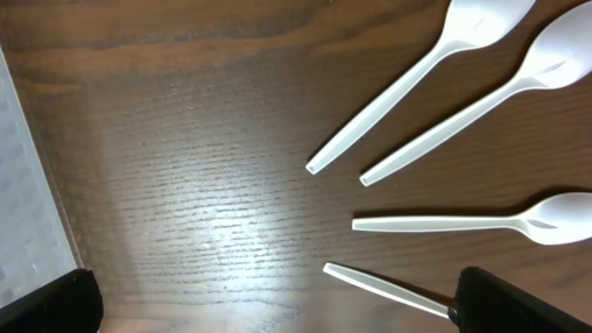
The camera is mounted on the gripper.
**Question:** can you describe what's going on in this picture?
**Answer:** several white plastic utensils are spread out on the right side of a dark wooden surface, with their handles pointing toward the middle. a pale, flat-looking object runs along the left edge, and black gripper fingertips poke in at the bottom corners.

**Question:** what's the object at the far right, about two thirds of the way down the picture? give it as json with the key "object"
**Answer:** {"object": "white plastic spoon"}

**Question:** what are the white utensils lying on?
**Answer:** they're lying on a dark brown wooden surface.

**Question:** Say the depth of the loose spoons at x=431, y=57. Roughly is fine. Use a full sentence.
**Answer:** From the viewpoint of this photo, the loose spoons at x=431, y=57 are 213 millimeters away.

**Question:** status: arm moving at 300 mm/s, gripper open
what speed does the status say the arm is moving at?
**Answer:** the status says the arm is moving at 300 mm/s.

**Question:** From where this photo was taken, how far away is the surface at x=449, y=62? Roughly is fine. Use a full sentence.
**Answer:** Relative to the camera, the surface at x=449, y=62 sits at a depth of 216 millimeters.

**Question:** What's the camera depth reading for the surface at x=591, y=14? Roughly is fine. Use a full sentence.
**Answer:** The surface at x=591, y=14 appears at a camera distance of 206 millimeters.

